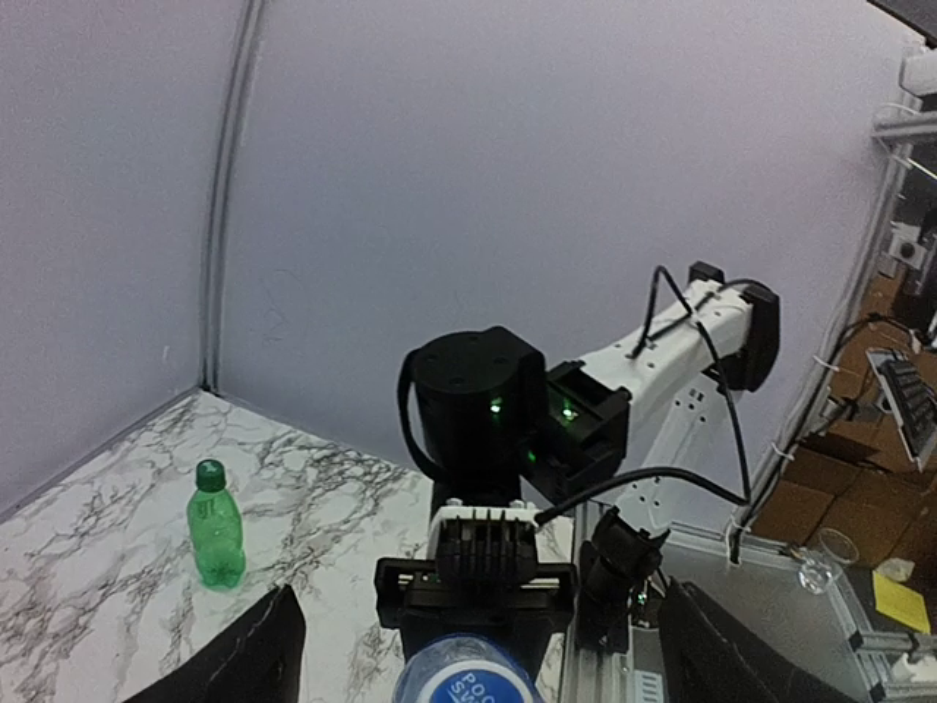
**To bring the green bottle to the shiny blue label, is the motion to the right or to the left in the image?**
right

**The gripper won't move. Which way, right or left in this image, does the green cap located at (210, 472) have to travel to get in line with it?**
right

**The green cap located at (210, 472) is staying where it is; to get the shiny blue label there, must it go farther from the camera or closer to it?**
farther

